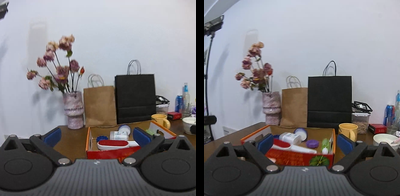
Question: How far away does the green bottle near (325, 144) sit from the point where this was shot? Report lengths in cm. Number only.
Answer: 40.3

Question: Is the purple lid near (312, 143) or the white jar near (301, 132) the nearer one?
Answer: purple lid

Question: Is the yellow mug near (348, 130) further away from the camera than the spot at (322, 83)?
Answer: No.

